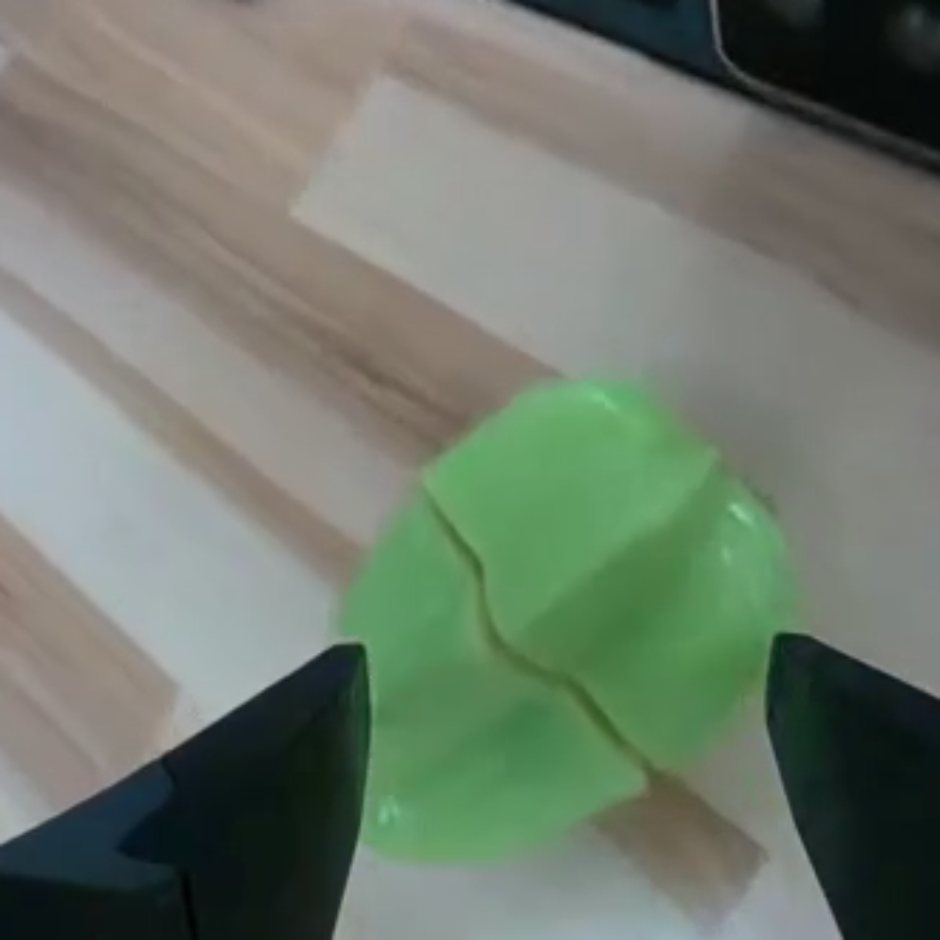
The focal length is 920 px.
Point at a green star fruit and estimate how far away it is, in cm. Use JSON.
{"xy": [560, 617], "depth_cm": 10.8}
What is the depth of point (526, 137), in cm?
17.2
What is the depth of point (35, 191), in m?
0.219
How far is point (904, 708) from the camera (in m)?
0.084
